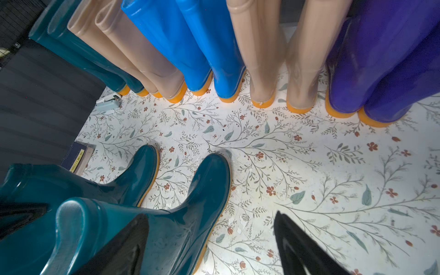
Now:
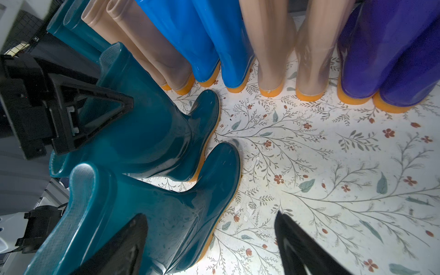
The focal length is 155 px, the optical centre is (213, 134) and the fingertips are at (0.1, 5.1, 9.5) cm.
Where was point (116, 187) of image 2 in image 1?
[106, 222]
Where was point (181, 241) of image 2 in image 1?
[175, 258]
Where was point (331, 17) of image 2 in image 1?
[321, 43]
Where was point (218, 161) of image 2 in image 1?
[208, 173]
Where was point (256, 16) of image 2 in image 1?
[249, 36]
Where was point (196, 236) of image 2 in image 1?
[189, 251]
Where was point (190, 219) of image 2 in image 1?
[183, 235]
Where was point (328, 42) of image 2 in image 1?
[317, 63]
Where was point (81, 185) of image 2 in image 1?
[68, 222]
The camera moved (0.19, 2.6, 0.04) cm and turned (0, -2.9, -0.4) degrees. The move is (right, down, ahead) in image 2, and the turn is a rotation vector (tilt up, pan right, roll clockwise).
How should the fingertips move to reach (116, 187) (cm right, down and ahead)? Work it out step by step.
Same point in image 1: (106, 222)
Lens distortion: small
With the camera's turn undone = (106, 222) rotated by (0, 2.9, 0.4) degrees = (117, 218)
Shift in y = 218 − 187 = 31 px
Pixels from centre = 218 − 134 = 84 px
Depth = (focal length × move down − pixels from centre × move ahead) / shift = (155 × 2.6 − 84 × 0.04) / 31 = (403 − 3.36) / 31 = 399.64 / 31 = 12.9 cm
Right of the camera ≈ -8.0 cm
Down from the camera ≈ 4.1 cm
From the fingertips = (right, down, depth) − fingertips = (-8.0, 4.1, 12.9) − (0.1, 5.1, 9.5) = (-8.1, -1.0, 3.4) cm
Between the fingers? no
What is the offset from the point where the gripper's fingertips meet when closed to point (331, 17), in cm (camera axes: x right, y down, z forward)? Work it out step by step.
Same point in image 1: (321, 43)
Lens distortion: small
With the camera's turn undone = (321, 43) rotated by (0, 2.9, 0.4) degrees = (334, 40)
Shift in y = 40 − 17 = 23 px
Pixels from centre = 40 − 134 = -94 px
Depth = (focal length × move down − pixels from centre × move ahead) / shift = (155 × 2.6 − (-94) × 0.04) / 23 = (403 − (-3.76)) / 23 = 406.76 / 23 = 17.7 cm
Right of the camera ≈ 13.6 cm
Down from the camera ≈ -12.6 cm
From the fingertips = (right, down, depth) − fingertips = (13.6, -12.6, 17.7) − (0.1, 5.1, 9.5) = (13.5, -17.7, 8.2) cm
Between the fingers? no
